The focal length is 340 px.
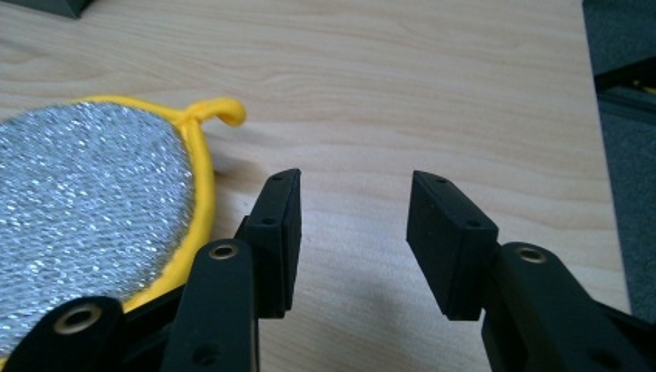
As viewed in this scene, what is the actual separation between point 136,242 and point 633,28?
5.118ft

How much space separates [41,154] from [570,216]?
219 mm

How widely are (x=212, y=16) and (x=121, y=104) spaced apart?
0.391 feet

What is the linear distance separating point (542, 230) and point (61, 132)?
0.668 ft

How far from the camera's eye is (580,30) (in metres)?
0.22

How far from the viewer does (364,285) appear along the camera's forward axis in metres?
0.13

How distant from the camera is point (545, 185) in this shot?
15.5cm

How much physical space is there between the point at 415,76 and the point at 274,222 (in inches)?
6.01

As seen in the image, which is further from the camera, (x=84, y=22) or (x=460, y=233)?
(x=84, y=22)

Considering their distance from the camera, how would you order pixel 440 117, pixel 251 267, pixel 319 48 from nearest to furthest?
pixel 251 267 < pixel 440 117 < pixel 319 48

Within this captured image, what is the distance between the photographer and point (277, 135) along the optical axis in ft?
0.56

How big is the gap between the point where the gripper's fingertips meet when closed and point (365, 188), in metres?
0.04

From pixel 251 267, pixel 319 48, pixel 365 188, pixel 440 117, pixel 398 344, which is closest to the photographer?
pixel 251 267

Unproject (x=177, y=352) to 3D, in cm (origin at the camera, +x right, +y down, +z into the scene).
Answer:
(-2.1, 2.3, 4.7)

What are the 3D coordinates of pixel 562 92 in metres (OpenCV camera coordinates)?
(0.132, -0.052, 0.187)

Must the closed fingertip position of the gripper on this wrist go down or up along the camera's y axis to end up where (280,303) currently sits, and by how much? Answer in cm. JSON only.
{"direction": "down", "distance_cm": 2.0}

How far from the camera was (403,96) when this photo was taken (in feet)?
0.61

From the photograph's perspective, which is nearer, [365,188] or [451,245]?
[451,245]

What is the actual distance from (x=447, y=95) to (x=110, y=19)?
0.757 ft

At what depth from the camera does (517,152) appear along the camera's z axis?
0.17 metres

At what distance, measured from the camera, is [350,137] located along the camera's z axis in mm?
171

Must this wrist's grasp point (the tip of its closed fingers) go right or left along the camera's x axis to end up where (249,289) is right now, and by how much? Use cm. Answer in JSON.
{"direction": "left", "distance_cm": 2.3}

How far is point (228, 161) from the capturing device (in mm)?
164

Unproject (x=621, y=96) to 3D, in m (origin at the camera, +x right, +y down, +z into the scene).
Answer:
(0.891, -0.269, 1.013)

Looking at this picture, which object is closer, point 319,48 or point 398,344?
point 398,344

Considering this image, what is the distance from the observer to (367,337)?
0.12 metres

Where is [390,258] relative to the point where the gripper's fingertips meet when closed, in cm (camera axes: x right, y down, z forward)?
(1.7, 2.3, 2.5)
